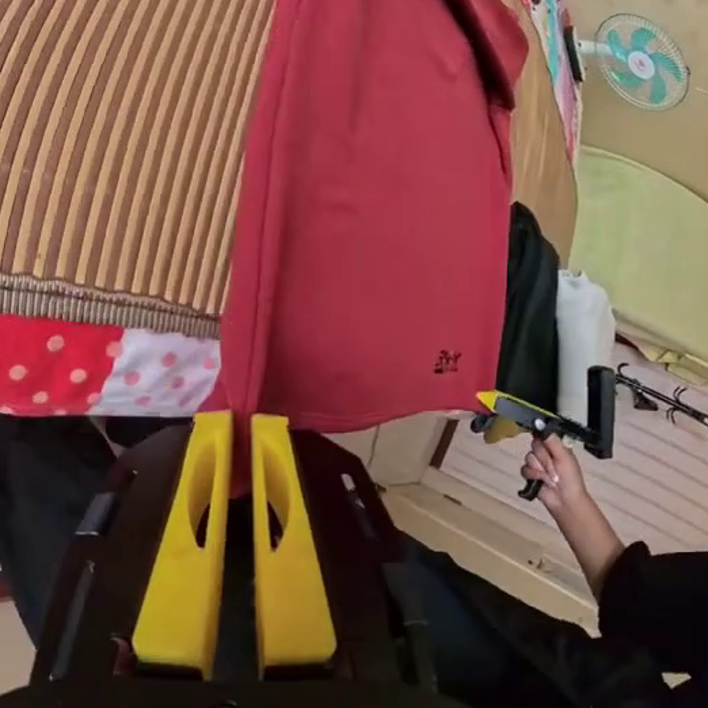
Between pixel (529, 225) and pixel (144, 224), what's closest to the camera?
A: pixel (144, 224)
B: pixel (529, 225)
A

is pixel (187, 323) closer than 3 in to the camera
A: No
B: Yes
A

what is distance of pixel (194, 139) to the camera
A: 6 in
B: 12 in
A

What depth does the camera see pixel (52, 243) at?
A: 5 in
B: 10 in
A

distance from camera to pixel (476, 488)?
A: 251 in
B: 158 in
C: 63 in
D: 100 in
D

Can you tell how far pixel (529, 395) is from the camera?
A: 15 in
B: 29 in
B

